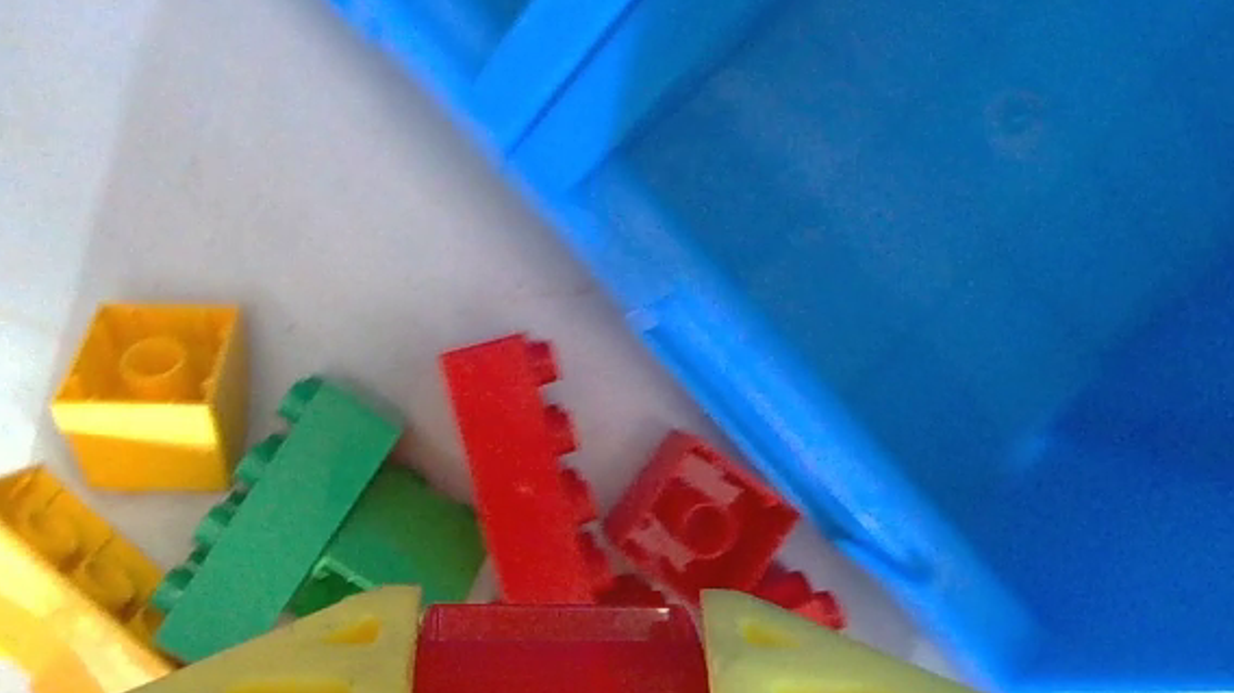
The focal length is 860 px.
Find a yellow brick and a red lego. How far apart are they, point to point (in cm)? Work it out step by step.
Yellow brick: at (148, 407), depth ≈ 17.1 cm
Red lego: at (535, 505), depth ≈ 18.0 cm
Offset in the image plane ≈ 8.1 cm
Depth offset = 18.0 - 17.1 = 0.9 cm
Distance = √(offset in the image plane² + depth offset²) = √(8.1² + 0.9²) = 8.1 cm
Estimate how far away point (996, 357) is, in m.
0.22
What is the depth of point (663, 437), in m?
0.21
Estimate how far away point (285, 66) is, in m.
0.20
